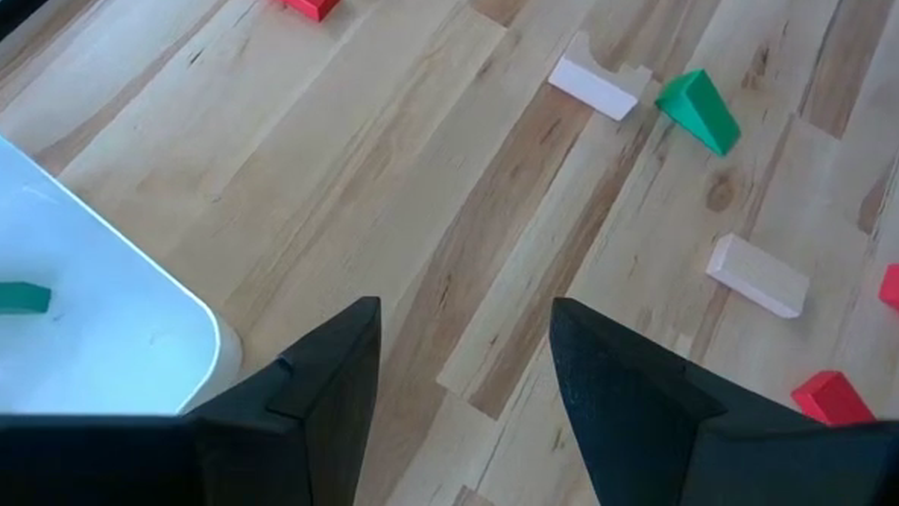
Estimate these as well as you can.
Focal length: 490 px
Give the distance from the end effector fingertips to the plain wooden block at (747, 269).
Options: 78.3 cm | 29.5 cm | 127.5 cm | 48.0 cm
29.5 cm
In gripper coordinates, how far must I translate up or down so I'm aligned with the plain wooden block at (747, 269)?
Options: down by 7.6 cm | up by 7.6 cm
down by 7.6 cm
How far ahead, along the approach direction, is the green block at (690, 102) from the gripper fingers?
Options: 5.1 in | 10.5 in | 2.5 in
10.5 in
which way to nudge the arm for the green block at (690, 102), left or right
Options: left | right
right
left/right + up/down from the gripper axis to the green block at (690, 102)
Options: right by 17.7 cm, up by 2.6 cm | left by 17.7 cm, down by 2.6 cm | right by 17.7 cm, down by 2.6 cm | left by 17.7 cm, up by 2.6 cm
right by 17.7 cm, up by 2.6 cm
